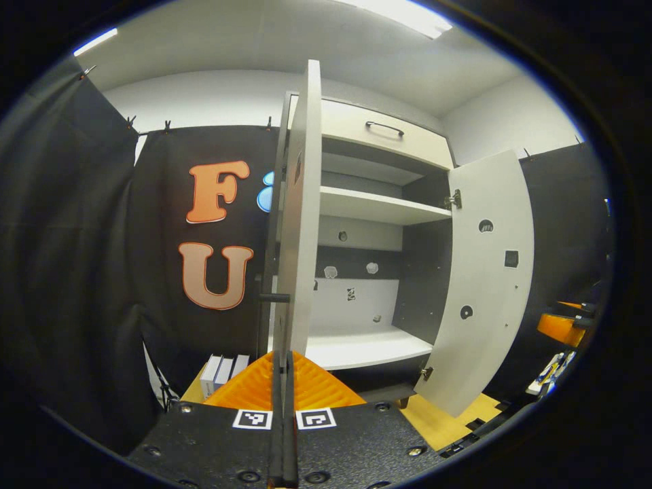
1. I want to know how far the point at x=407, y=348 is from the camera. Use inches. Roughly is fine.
7
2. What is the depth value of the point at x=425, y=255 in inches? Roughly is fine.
9
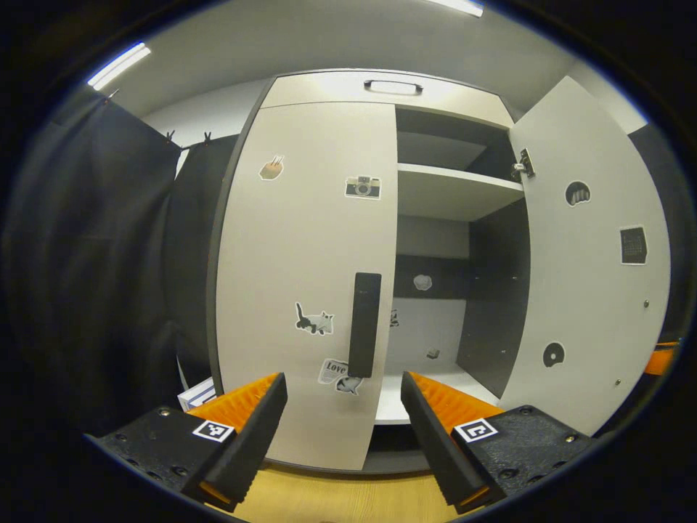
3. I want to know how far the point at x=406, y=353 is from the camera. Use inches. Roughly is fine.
23
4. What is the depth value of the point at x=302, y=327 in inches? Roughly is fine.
12
